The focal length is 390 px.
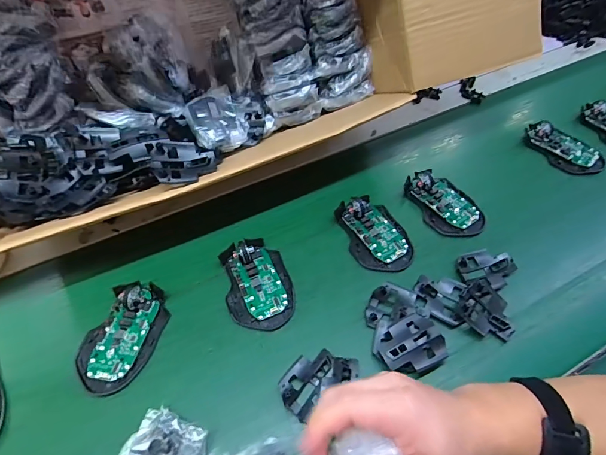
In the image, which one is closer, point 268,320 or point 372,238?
point 268,320

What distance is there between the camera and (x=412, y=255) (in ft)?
1.51

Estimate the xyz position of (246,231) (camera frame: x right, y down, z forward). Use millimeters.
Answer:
(-72, 6, 505)

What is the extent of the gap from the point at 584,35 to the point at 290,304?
0.84 metres

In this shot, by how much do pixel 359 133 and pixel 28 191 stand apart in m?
0.43

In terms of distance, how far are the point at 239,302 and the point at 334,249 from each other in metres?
0.13

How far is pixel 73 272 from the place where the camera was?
1.684 feet

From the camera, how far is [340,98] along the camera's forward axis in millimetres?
540

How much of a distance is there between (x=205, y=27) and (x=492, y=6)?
1.194 feet

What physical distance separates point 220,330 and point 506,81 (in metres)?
0.64

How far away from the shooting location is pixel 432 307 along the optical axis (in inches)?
16.36

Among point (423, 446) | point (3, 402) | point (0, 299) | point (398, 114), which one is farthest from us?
point (398, 114)

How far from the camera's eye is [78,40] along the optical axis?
0.47m

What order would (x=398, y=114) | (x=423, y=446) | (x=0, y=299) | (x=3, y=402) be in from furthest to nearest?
(x=398, y=114) → (x=0, y=299) → (x=3, y=402) → (x=423, y=446)

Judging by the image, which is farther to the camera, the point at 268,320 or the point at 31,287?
the point at 31,287

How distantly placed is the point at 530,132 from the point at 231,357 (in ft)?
1.76

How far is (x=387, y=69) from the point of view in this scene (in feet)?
1.68

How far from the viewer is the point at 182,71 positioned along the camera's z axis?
0.45m

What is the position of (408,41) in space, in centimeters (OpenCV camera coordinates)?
(12.7, -22.2, 45.3)

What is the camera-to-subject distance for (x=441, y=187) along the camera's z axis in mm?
518

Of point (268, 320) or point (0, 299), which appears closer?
point (268, 320)

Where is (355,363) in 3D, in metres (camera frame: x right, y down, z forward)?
(0.054, 0.137, 0.384)

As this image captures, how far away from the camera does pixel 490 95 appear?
2.129 ft
